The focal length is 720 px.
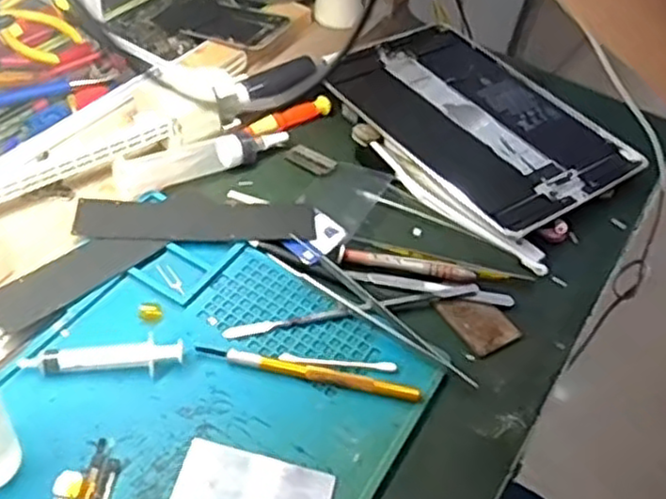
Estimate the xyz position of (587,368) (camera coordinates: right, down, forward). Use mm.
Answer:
(430, 201, 1247)

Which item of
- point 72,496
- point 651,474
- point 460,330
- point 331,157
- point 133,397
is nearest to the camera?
point 72,496

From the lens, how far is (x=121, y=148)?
51.3 cm

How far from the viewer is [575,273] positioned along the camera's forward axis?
0.51 meters

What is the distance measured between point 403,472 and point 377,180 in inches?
9.17

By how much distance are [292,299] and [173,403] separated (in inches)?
4.11

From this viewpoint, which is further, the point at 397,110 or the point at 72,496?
the point at 397,110

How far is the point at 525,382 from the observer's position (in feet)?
1.47

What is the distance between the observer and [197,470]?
1.258 ft

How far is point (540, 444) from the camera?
1.26 metres

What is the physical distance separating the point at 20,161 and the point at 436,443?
361 mm

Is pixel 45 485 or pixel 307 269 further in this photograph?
pixel 307 269

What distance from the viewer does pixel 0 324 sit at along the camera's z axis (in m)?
0.42

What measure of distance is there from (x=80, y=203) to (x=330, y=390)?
21.9cm

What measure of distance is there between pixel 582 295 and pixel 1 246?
15.29 inches

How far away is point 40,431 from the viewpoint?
38.5cm

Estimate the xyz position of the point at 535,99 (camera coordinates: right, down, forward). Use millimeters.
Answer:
(179, -134, 637)

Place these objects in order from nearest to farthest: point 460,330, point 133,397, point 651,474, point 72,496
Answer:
point 72,496 → point 133,397 → point 460,330 → point 651,474

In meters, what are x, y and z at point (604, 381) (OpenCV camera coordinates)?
(0.454, 0.220, 1.236)

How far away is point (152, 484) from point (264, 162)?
0.27 metres

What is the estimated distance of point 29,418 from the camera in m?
0.39

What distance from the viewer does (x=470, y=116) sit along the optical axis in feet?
1.98

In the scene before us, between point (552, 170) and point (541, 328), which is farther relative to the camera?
point (552, 170)
